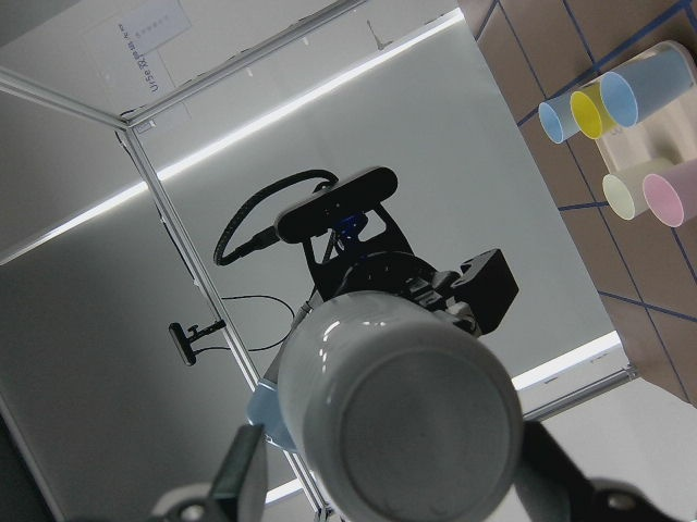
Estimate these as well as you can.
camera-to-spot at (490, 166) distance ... 2.41 m
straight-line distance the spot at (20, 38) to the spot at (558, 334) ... 3.09 m
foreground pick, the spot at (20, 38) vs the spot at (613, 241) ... the spot at (613, 241)
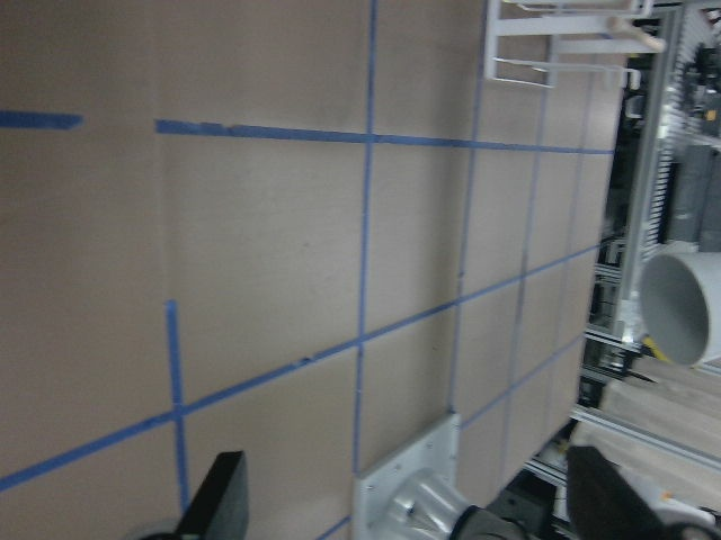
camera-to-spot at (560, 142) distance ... 0.99 m
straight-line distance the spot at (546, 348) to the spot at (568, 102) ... 0.54 m
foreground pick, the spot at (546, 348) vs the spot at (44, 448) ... the spot at (44, 448)
